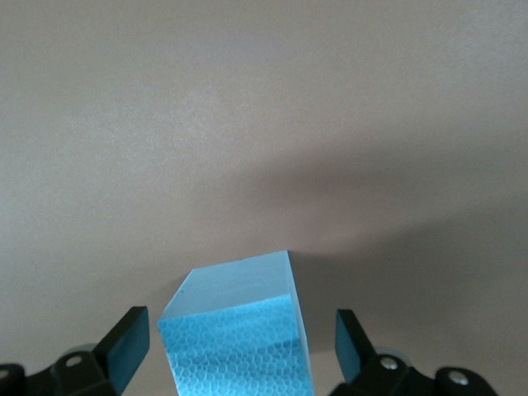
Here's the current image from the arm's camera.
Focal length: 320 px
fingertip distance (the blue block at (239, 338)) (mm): 28
